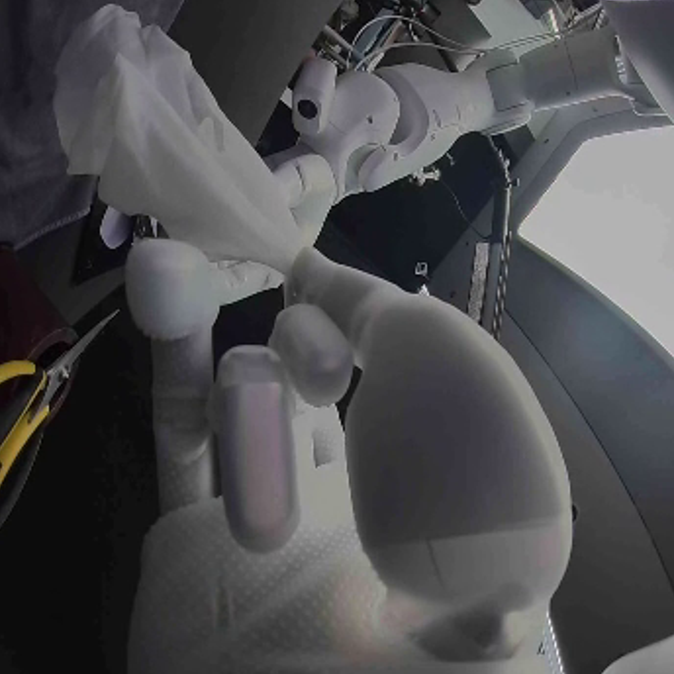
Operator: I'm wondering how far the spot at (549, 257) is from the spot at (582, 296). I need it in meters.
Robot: 0.363 meters
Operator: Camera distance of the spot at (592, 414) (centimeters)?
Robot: 93.7 centimeters
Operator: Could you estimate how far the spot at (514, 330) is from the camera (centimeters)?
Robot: 166.8 centimeters
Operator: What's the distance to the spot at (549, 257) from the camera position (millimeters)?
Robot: 1444 millimeters
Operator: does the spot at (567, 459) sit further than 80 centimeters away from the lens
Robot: yep
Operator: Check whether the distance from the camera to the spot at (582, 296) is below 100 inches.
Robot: yep
